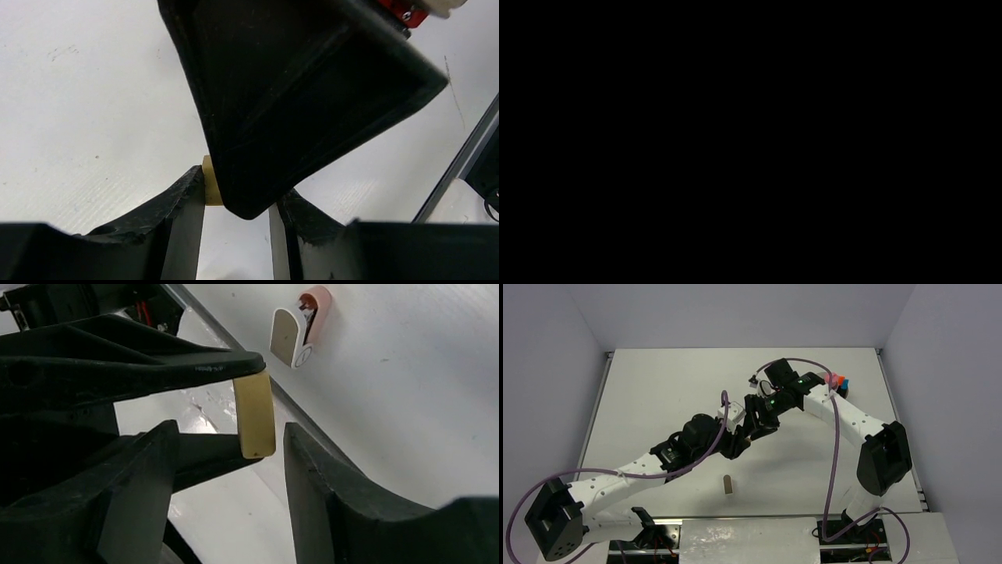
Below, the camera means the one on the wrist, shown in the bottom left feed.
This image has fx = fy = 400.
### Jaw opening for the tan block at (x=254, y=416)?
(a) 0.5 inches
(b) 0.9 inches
a

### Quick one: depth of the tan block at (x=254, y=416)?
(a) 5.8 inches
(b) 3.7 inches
a

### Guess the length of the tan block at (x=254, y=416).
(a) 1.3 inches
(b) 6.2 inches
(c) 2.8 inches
a

